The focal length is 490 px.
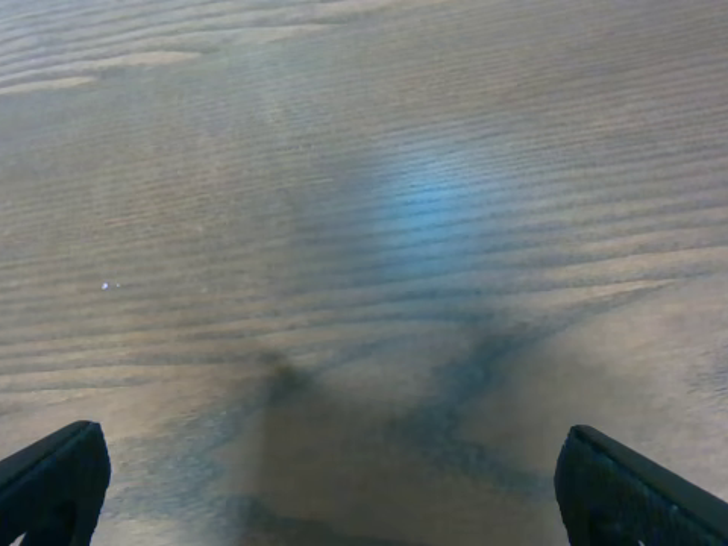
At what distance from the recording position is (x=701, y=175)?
20.6cm

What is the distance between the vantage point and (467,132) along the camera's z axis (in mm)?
224

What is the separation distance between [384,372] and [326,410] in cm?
2.5

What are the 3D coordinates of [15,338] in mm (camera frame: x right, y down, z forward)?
(-147, 28, 195)

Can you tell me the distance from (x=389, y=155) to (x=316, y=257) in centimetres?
5.9

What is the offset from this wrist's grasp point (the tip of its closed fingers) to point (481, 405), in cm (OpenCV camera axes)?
(4.8, 1.1, 7.7)

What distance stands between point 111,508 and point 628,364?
0.607 ft

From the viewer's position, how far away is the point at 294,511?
0.525ft

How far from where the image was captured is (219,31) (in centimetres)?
27.1

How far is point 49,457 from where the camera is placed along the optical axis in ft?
0.241

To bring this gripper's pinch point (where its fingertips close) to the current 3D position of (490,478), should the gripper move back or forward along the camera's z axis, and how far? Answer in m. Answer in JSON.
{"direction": "forward", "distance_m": 0.066}

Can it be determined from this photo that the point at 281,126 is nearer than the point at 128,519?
No

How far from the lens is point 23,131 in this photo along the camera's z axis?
0.818 feet

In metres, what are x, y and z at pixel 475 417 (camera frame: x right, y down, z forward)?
(0.037, 0.049, 0.170)

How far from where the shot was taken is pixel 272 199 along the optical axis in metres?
0.216

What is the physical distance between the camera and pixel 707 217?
19.7 cm

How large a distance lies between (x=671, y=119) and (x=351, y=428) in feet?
0.614

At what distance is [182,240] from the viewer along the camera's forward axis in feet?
0.691

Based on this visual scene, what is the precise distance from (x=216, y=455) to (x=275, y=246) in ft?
0.279

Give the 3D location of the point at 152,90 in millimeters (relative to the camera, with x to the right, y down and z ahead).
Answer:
(-113, -98, 254)

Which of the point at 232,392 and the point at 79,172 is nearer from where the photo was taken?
the point at 232,392

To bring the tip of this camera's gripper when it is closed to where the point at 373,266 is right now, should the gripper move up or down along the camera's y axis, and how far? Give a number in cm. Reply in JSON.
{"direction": "up", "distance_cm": 3.7}

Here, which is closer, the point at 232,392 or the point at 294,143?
the point at 232,392

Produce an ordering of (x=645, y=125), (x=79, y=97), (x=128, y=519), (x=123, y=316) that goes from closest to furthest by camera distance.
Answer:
(x=128, y=519) → (x=123, y=316) → (x=645, y=125) → (x=79, y=97)

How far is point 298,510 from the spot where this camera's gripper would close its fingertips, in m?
0.080

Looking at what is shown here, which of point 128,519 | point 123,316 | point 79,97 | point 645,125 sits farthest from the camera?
point 79,97

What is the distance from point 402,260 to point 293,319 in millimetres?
49
